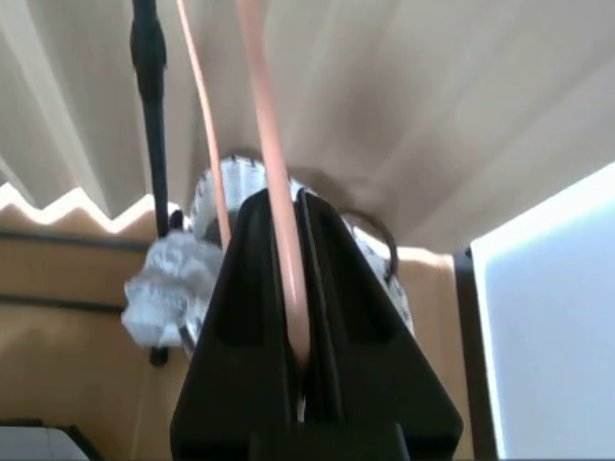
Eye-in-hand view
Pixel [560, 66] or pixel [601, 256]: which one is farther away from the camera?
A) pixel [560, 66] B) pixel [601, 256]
B
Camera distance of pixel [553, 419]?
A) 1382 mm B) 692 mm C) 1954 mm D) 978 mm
D
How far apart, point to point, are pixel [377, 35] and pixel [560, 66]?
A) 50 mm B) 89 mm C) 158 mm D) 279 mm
D
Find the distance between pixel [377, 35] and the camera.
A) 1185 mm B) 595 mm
B
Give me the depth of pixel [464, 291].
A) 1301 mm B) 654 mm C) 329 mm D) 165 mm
A
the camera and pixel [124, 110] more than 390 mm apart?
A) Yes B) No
A
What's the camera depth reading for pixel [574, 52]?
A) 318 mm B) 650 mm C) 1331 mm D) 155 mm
B
